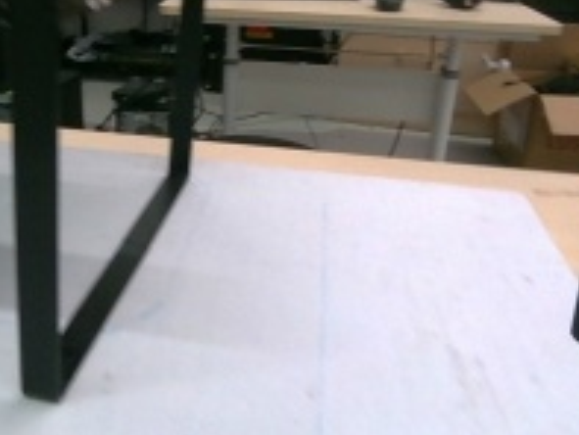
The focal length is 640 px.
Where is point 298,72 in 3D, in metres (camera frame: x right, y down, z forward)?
(0.021, -0.398, 1.739)

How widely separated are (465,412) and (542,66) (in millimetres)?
2303

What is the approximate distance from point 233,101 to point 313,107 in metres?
0.22

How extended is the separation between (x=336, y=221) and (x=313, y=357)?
123 mm

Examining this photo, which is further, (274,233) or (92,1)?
(274,233)

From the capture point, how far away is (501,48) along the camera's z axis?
7.425 feet

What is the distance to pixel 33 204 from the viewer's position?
18.9cm

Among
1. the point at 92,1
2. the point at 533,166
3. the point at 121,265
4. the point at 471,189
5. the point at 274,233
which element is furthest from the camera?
the point at 533,166

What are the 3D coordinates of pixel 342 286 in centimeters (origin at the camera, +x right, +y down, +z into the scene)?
(2.4, 3.2, 31.1)

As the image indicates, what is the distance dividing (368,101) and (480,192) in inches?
54.96

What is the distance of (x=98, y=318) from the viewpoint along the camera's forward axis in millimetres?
267

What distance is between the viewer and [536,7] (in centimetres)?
232.9

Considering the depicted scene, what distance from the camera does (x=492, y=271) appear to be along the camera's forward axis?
1.099ft

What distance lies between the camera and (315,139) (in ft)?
6.12

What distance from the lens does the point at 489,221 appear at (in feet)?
1.27

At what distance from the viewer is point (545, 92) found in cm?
216.5

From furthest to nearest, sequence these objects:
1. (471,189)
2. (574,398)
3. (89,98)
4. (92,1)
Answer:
(89,98)
(471,189)
(574,398)
(92,1)

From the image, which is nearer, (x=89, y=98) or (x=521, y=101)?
(x=521, y=101)

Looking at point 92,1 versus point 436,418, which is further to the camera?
point 436,418

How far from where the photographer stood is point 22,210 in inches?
7.45

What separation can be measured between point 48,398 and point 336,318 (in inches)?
4.92

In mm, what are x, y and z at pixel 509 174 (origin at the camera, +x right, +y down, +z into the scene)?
(166, -33, 509)

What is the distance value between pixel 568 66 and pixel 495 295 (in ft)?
7.32
